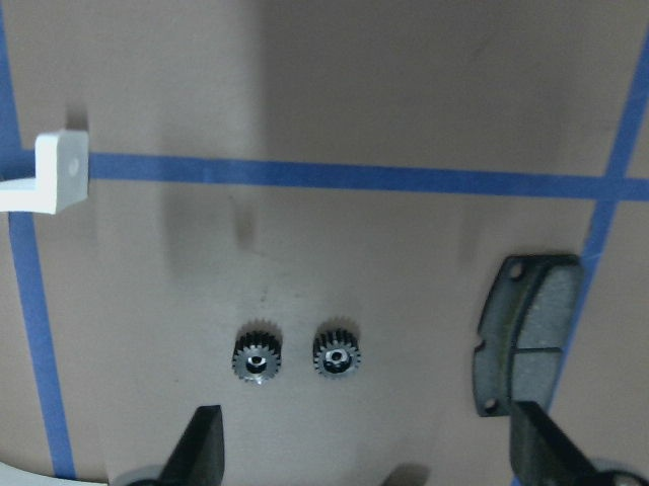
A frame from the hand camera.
Question: Which horizontal and vertical shift centers the end effector on the bearing gear at x=256, y=358?
Answer: Adjust 4.5 cm left and 0.0 cm up.

Question: Along the direction of approach, how far does the bearing gear at x=256, y=358 lie ahead of the tips?
Answer: Roughly 5.2 cm.

